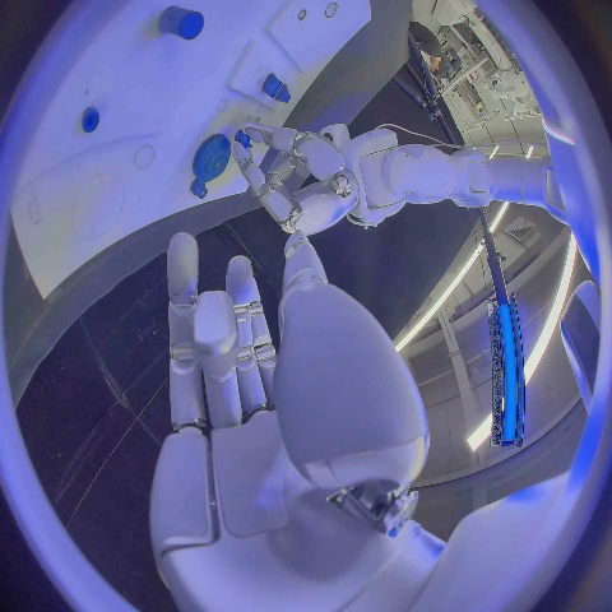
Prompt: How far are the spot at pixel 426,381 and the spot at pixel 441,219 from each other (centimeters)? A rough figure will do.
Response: Approximately 212cm

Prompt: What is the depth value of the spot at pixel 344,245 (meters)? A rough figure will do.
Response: Approximately 1.05m

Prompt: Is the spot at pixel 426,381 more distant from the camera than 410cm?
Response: Nope

